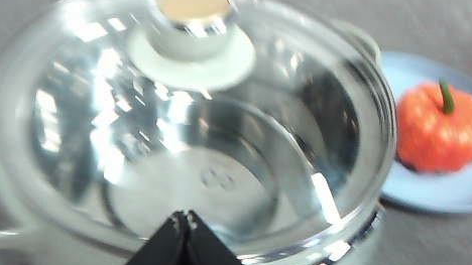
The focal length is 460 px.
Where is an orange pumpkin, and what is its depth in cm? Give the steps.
Pixel: (444, 125)
Endpoints: (444, 82), (444, 171)
Span in the image = 171 - 82 = 89 px
Physical span ≈ 7.7 cm
Depth = focal length * physical span / span in the image = 460 * 7.7 / 89 = 39.8 cm
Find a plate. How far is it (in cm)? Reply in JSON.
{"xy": [469, 190], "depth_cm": 40.0}
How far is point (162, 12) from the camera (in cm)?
23.2
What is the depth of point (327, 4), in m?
0.62
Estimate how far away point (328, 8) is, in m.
0.61
